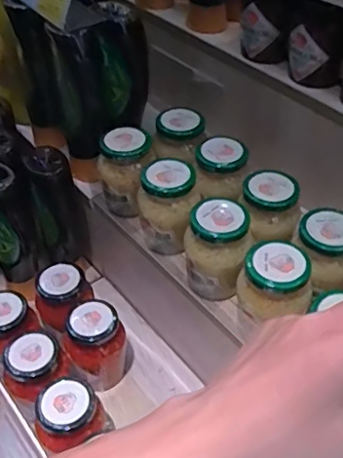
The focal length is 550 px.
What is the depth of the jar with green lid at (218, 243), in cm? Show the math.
Edges: (229, 199), (204, 299)
Real span ≈ 10.7 cm
Apparent span = √((229 - 204)² + (299 - 199)²) = 103 px
Depth = focal length × real span / apparent span = 550 × 10.7 / 103 = 57.1 cm
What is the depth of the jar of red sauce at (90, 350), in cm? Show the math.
Edges: (96, 299), (96, 391)
Real span ≈ 11.0 cm
Apparent span = 391 - 299 = 92 px
Depth = focal length × real span / apparent span = 550 × 11.0 / 92 = 65.8 cm
